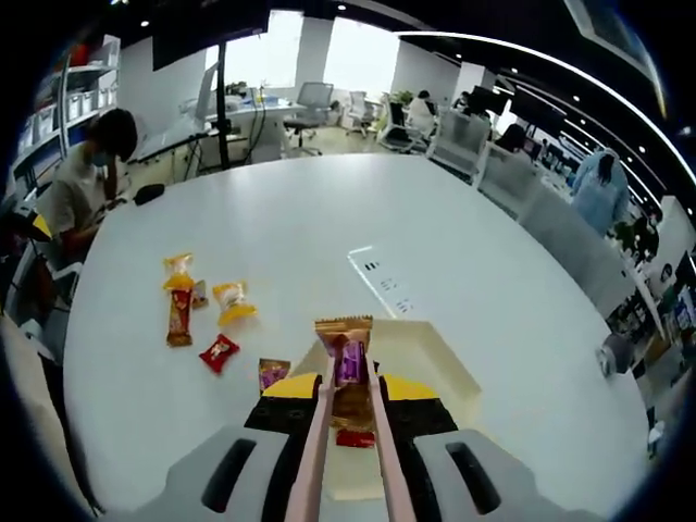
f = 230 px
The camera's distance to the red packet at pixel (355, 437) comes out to 18 centimeters.
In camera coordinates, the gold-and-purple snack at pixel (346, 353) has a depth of 13 centimeters.
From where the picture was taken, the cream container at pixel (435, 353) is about 25 centimeters away.
